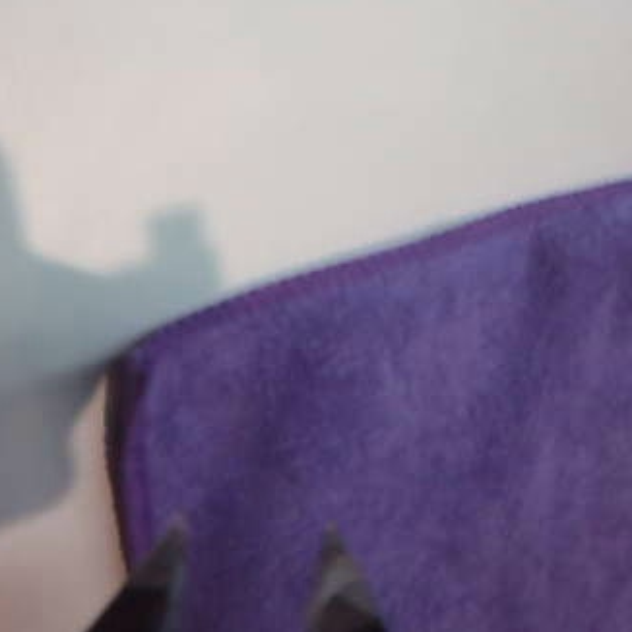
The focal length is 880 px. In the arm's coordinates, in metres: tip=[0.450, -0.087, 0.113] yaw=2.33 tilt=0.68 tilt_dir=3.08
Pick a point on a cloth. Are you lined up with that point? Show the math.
Cloth: at (574, 404)
Where the gripper would land if it went straight down: (85, 401)
Error right in the picture ≈ 0.113 m
Error up in the picture ≈ -0.013 m
Picture right, in the arm's axes = (cos(yaw), sin(yaw)) = (cos(2.33), sin(2.33)) = (-0.688, 0.725)
Picture up, in the arm's axes = (-sin(yaw), cos(yaw)) = (-0.725, -0.688)
Move = error right × picture right + error up × picture up = 0.113 × (-0.688, 0.725) + (-0.013) × (-0.725, -0.688) = (-0.068, 0.091) m
New position = tip + move = (0.450, -0.087) + (-0.068, 0.091) = (0.382, 0.004) m
Distance to move = √((-0.068)² + 0.091²) = 0.114 m
Lined up (within 0.02 m)? 0.114 ≥ 0.02, so no
